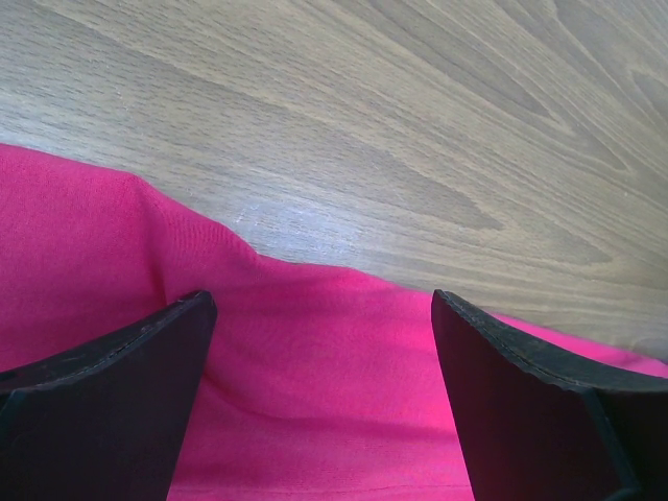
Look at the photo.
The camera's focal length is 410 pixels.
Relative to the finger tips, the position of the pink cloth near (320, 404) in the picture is lower.
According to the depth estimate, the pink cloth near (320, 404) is 7 in from the camera.
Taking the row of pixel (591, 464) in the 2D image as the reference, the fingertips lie above it.
